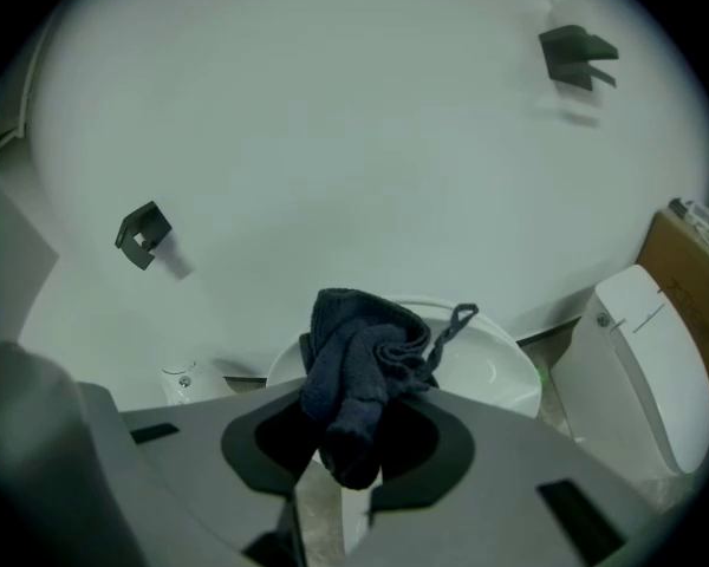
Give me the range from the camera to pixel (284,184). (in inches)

12.5

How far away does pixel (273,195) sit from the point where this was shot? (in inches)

13.0

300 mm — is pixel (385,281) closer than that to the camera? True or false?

false

